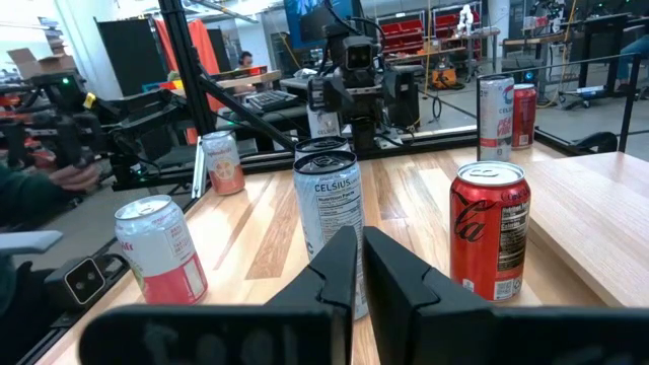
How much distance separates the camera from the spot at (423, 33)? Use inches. 176.7 inches
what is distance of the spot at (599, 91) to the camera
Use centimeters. 370.8 centimeters
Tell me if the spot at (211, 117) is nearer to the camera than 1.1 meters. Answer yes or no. Yes
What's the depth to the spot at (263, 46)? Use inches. 165.7 inches
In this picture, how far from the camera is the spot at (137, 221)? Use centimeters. 31.9 centimeters
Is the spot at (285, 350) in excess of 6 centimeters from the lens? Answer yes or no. No
